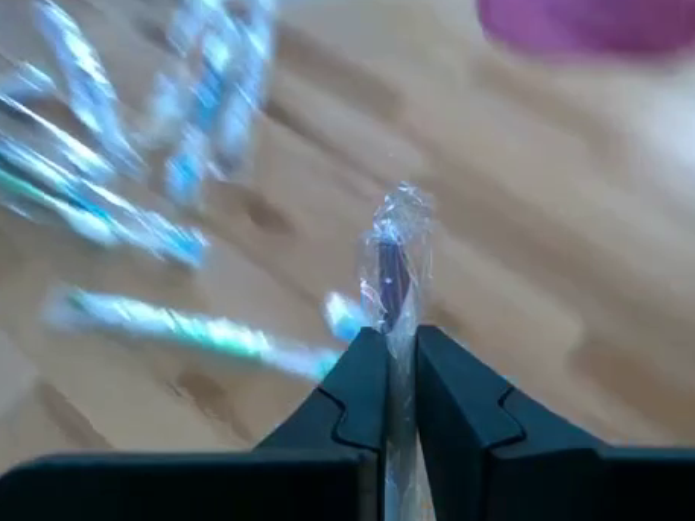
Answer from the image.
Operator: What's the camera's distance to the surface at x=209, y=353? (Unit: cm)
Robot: About 28.2 centimeters
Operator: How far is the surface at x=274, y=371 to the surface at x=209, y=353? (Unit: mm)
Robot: About 39 millimeters
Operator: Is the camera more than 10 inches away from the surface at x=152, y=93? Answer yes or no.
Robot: Yes
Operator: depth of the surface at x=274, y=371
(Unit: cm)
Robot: About 27.9 centimeters
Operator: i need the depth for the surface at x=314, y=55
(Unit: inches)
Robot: About 16.3 inches
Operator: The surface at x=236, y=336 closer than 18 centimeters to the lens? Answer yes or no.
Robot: No
